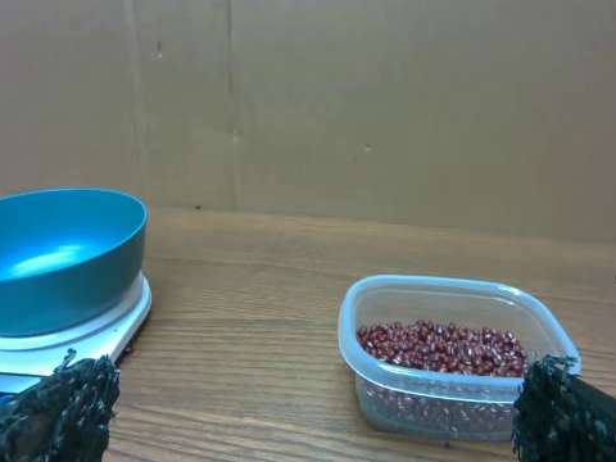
Q1. Estimate depth: the surface at (141,343).
[A] 100.5 cm
[B] 61.2 cm
[C] 37.2 cm
A1. [C] 37.2 cm

Q2. Who's farther from the camera here, the surface at (526,123) or the surface at (40,334)?
[A] the surface at (40,334)
[B] the surface at (526,123)
A2. [B] the surface at (526,123)

Q3. Give the depth of the surface at (232,262) relative to the camera.
[A] 50.4 cm
[B] 33.4 cm
[C] 114.7 cm
[D] 76.1 cm
A3. [A] 50.4 cm

